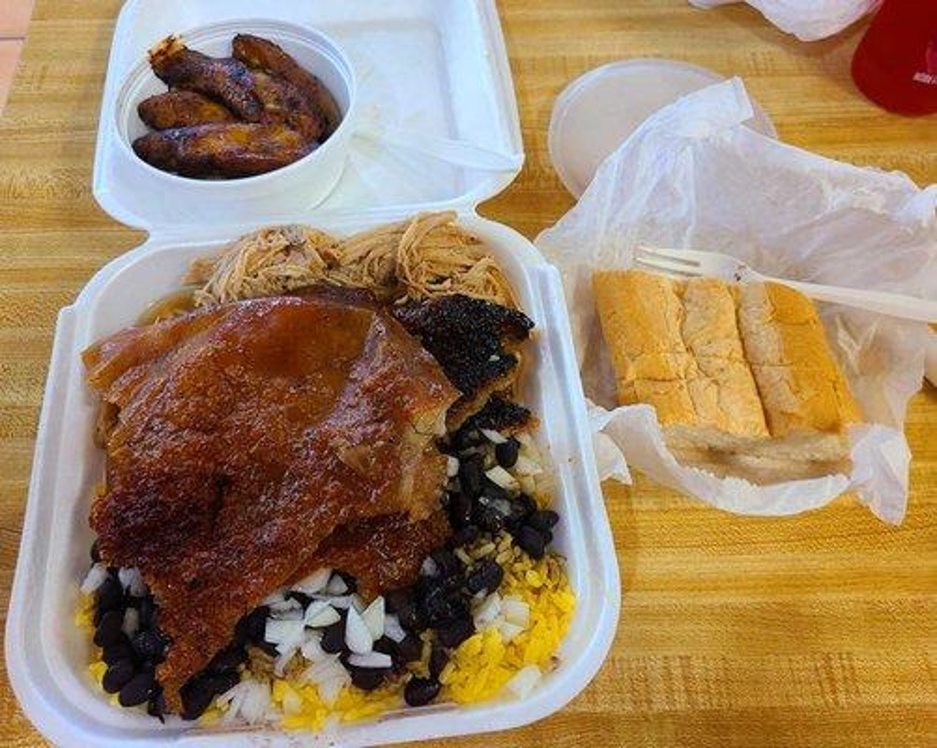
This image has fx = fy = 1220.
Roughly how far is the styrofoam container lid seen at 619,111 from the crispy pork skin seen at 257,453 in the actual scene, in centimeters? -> Approx. 29.5 cm.
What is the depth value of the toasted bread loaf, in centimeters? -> Approx. 53.0 cm.
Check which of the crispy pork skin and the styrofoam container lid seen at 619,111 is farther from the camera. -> The styrofoam container lid.
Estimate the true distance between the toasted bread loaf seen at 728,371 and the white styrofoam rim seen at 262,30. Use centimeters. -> Approx. 28.2 cm.
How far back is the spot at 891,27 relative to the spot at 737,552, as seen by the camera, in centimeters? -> Approx. 10.2 cm.
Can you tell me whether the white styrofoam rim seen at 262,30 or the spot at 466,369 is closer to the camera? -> The spot at 466,369.
